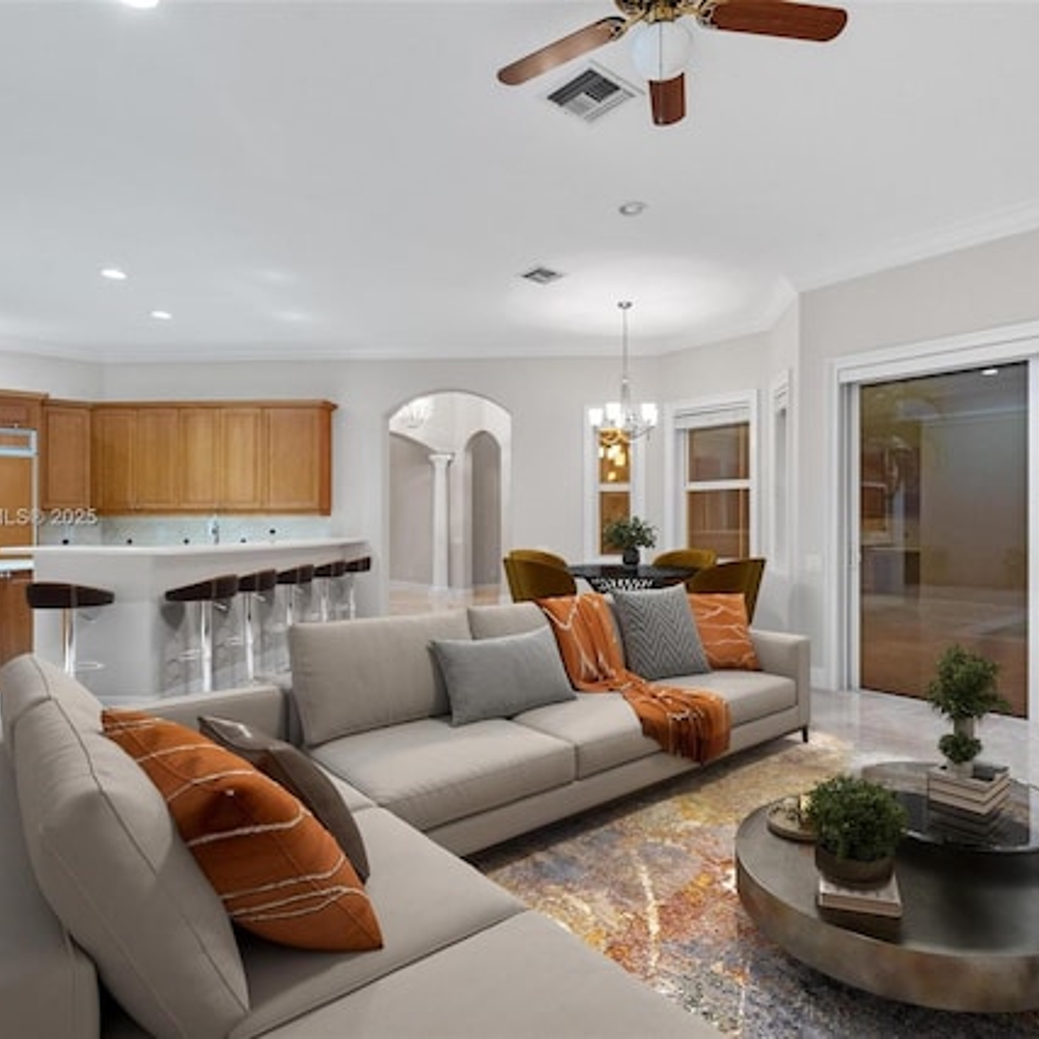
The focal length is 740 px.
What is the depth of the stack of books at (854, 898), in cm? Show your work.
Endpoints: (816, 899), (901, 898)
True size ≈ 20.5 cm
Size in the image = √((901 − 816)² + (899 − 898)²) = 85 px
Depth = focal length × true size / size in the image = 740 × 20.5 / 85 = 178.5 cm
